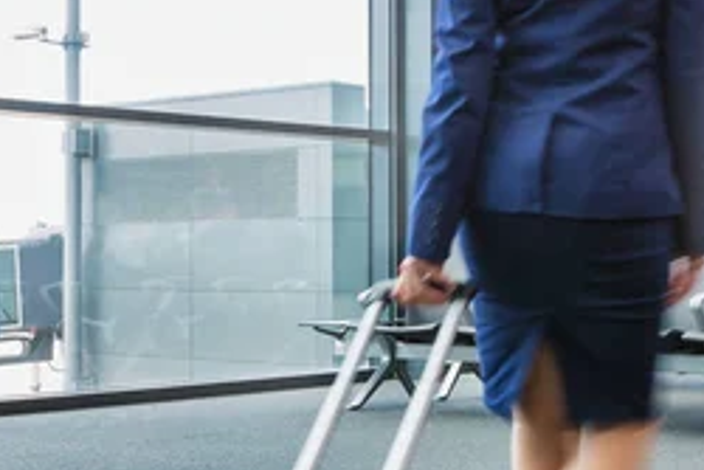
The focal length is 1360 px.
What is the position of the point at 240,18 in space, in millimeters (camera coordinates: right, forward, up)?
(-595, 7233, 1157)

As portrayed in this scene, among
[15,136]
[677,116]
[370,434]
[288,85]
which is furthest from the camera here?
[288,85]

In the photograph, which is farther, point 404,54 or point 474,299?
point 404,54

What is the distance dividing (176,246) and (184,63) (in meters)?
0.95

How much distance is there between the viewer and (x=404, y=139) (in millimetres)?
7730

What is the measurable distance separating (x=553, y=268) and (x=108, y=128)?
5.18 m

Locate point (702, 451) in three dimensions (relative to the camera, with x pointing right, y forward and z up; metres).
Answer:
(1.22, 4.77, -0.75)

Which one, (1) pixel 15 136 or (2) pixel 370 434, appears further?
(1) pixel 15 136

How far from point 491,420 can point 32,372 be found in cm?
221

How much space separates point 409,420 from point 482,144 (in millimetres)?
370

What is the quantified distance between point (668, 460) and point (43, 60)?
3376mm

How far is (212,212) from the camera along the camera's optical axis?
7190 millimetres

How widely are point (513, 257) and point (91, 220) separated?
5.22 metres

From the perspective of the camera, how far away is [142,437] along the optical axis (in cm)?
513

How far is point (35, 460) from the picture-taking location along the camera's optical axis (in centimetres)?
451

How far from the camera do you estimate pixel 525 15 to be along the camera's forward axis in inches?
65.0

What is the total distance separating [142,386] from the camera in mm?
6529

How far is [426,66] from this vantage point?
25.7ft

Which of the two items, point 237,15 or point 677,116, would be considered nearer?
point 677,116

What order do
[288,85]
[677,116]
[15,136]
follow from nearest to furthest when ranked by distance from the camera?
[677,116], [15,136], [288,85]

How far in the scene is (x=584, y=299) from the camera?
5.27 ft

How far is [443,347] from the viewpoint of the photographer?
5.23ft

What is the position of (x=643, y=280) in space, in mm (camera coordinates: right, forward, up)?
(343, 1619, -53)
